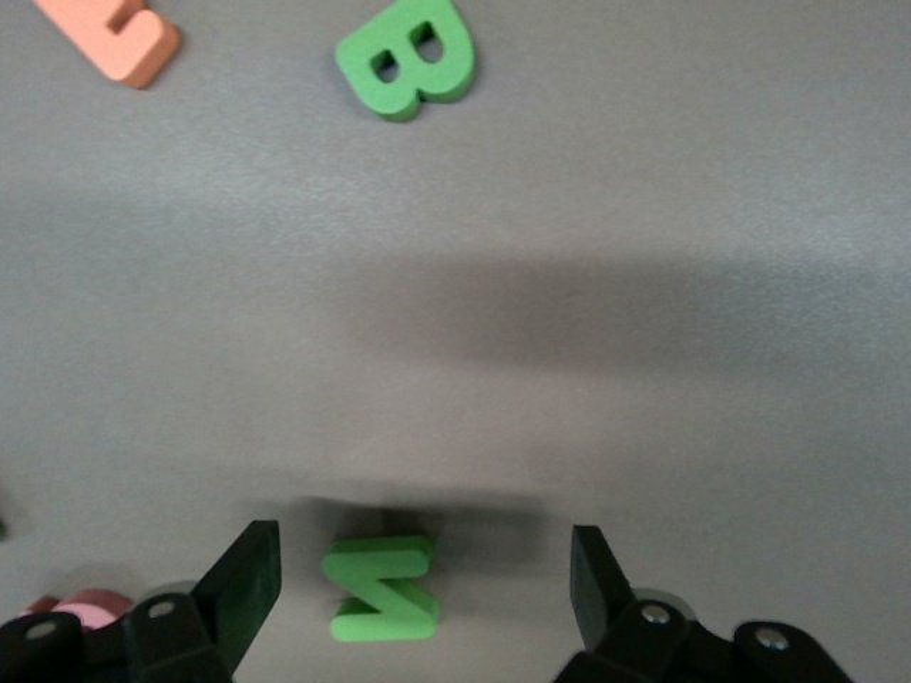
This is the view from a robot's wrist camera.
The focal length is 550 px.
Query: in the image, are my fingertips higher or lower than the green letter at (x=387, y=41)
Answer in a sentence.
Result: In the image, the fingertips appear lower than the green letter at (x=387, y=41).
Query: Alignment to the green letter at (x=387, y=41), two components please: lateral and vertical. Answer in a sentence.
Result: You'd go 0.007 meters to the left and 0.140 meters up.
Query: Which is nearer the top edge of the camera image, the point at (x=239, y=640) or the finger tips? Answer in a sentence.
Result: The finger tips are nearer the top of the camera image than the point at (x=239, y=640).
